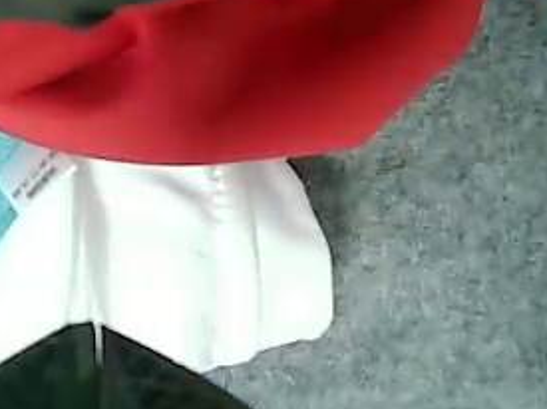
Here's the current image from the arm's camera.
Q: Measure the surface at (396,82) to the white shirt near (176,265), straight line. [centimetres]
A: 5.8 centimetres
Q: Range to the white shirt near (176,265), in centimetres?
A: 18.9 centimetres
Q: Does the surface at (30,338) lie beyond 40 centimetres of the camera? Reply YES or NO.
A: NO
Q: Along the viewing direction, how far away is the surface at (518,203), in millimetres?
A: 234 millimetres
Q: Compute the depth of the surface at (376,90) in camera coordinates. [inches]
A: 7.1 inches
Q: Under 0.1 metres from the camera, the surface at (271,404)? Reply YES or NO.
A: NO
